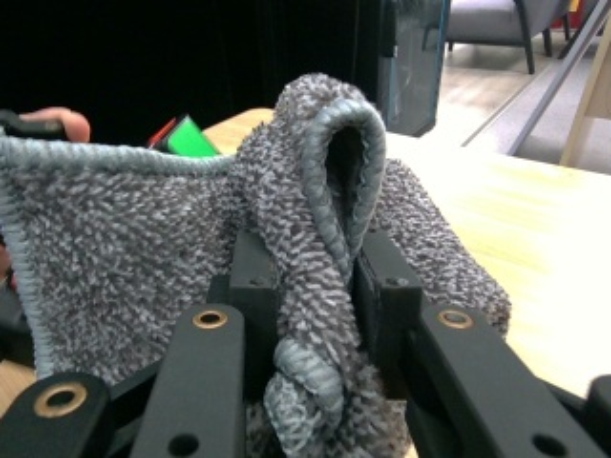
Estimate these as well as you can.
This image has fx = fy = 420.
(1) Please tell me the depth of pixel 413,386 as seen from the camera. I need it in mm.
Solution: It's roughly 75 millimeters from the lens.
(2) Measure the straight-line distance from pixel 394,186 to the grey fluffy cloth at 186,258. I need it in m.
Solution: Roughly 0.065 meters.
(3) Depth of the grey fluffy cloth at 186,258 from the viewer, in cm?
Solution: Looks like 10.4 centimeters.
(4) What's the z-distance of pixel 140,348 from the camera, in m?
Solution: Pixel 140,348 sits about 0.098 meters away.
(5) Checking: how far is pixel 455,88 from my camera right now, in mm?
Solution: Roughly 2549 millimeters from the viewpoint.
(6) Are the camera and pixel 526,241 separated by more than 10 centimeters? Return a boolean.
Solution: True
